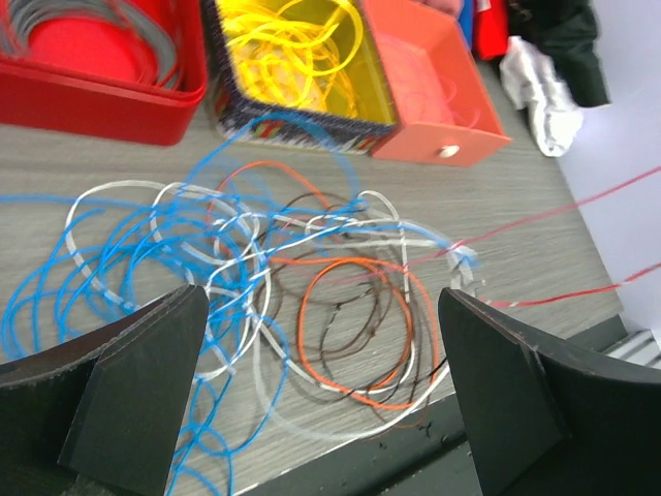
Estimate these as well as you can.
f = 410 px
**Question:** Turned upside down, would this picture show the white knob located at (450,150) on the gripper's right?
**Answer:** no

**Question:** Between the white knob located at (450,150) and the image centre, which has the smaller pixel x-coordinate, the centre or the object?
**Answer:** the centre

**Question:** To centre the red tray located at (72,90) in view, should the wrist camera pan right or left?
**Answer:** left

